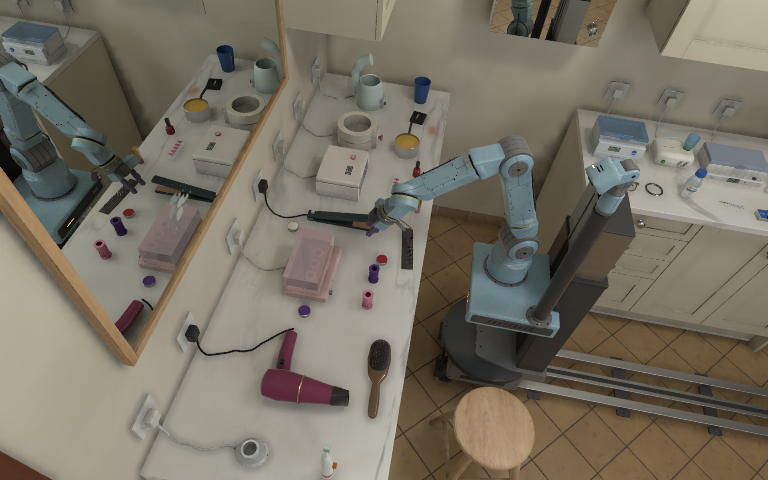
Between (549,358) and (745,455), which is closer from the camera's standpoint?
(549,358)

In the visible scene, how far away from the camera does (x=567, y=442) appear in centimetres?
219.4

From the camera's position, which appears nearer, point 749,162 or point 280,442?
point 280,442

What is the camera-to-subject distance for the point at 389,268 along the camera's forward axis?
164.4 cm

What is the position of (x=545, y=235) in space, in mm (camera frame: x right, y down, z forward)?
(798, -22, 2439)

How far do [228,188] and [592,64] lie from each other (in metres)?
1.640

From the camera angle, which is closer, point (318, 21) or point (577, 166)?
point (318, 21)

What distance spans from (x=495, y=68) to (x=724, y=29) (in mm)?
860

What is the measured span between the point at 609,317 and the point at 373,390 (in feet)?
5.772

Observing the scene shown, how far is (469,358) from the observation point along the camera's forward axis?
7.040 ft

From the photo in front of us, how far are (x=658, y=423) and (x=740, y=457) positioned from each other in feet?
1.170

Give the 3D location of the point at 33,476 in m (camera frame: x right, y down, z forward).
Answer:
(-0.578, 0.390, 0.814)

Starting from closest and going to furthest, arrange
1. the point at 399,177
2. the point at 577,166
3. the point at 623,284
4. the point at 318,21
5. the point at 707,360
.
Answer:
the point at 318,21, the point at 399,177, the point at 577,166, the point at 623,284, the point at 707,360

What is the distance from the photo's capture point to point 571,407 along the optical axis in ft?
7.534

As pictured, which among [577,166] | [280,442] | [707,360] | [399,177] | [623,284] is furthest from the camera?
[707,360]

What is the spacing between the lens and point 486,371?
2113 mm

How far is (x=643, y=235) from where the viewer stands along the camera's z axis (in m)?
2.057

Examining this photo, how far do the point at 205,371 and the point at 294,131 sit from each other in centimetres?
103.9

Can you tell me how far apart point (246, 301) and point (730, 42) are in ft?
5.894

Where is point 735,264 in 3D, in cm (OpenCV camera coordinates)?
(149.6, 10.4, 210.1)

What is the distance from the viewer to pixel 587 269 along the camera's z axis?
156.8 cm

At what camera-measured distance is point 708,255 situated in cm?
208.9

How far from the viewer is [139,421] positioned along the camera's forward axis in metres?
1.143
